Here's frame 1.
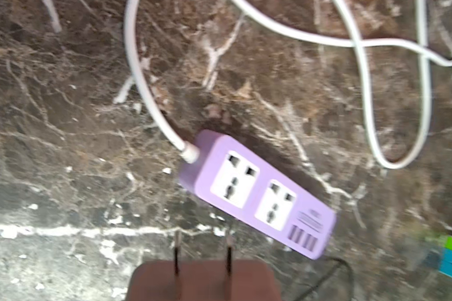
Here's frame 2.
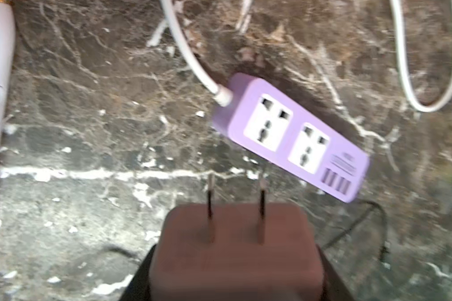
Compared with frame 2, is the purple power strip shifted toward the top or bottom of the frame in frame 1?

bottom

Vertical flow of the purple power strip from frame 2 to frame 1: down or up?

down

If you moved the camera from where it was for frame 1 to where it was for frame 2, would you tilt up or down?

down

